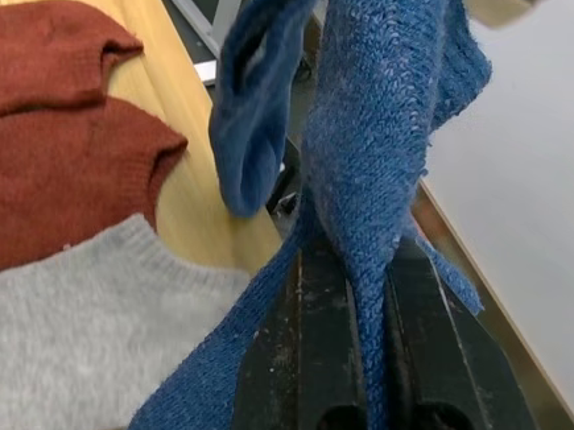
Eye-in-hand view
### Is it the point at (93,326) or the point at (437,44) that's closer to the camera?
point at (437,44)

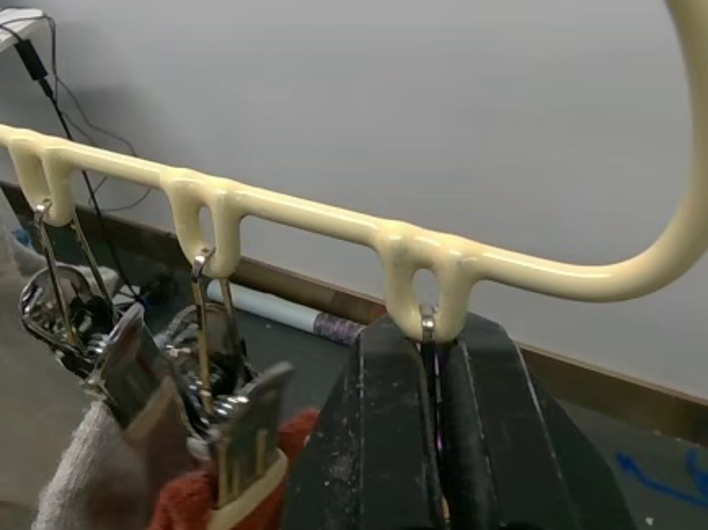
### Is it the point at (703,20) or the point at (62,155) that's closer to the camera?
point at (703,20)

